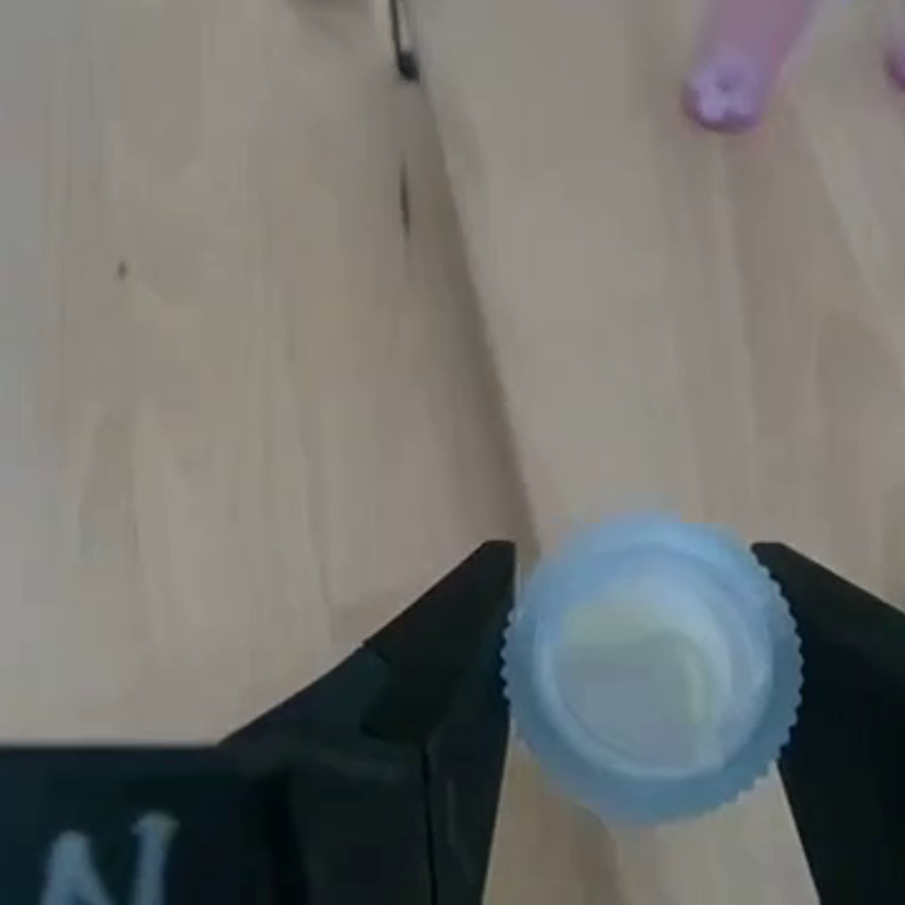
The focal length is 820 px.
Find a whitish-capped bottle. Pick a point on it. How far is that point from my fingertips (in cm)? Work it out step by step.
Where the fingertips would meet: at (636, 590), depth ≈ 10.9 cm
Whitish-capped bottle: at (642, 664), depth ≈ 8.1 cm
Forward = object depth − fingertip depth = 8.1 − 10.9 = -2.8 cm
Right of the fingertips ≈ -0.2 cm
Down from the fingertips ≈ 0.3 cm
Straight-line distance = √(forward² + right² + down²) = √((-2.8)² + (-0.2)² + 0.3²) = 2.8 cm
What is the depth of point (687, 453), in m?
0.201
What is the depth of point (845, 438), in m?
0.207
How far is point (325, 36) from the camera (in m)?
0.285
